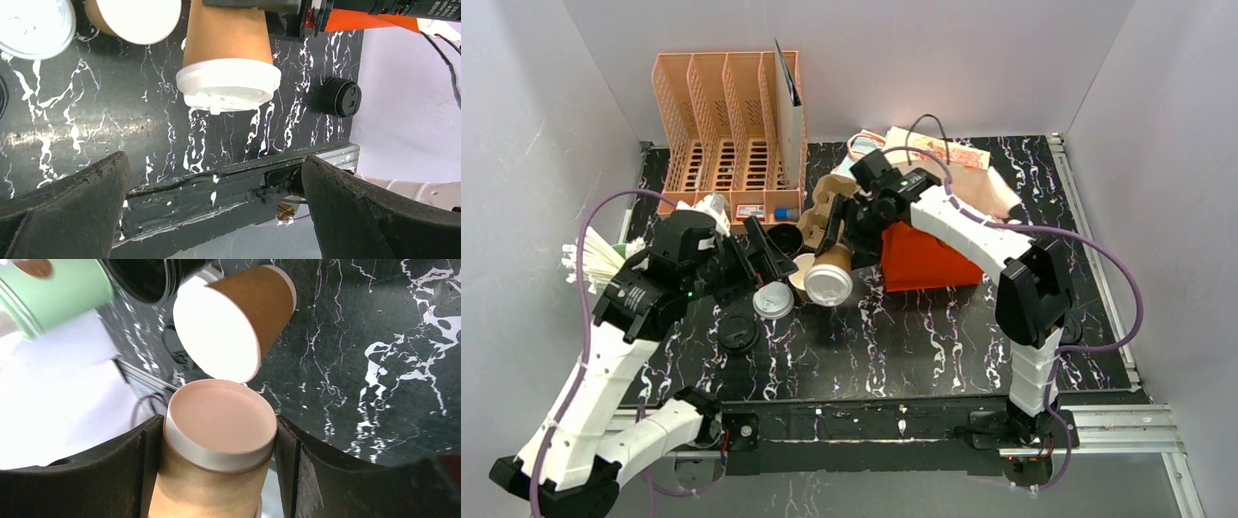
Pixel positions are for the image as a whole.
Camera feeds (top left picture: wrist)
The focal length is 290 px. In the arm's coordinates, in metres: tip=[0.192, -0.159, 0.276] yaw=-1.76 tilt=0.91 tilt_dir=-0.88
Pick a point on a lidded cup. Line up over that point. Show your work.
Lidded cup: at (228, 47)
Where the gripper would land: (77, 99)
Error right in the picture: about 0.061 m
Error up in the picture: about 0.058 m
Picture right, in the arm's axes = (cos(yaw), sin(yaw)) = (cos(-1.76), sin(-1.76)) = (-0.188, -0.982)
Picture up, in the arm's axes = (-sin(yaw), cos(yaw)) = (0.982, -0.188)
Move = error right * picture right + error up * picture up = 0.061 * (-0.188, -0.982) + 0.058 * (0.982, -0.188) = (0.045, -0.071) m
Goal = tip + move = (0.192, -0.159) + (0.045, -0.071) = (0.237, -0.230) m
Distance to move = sqrt(0.045^2 + (-0.071)^2) = 0.084 m
Already lined up (within 0.02 m)? 0.084 >= 0.02, so no
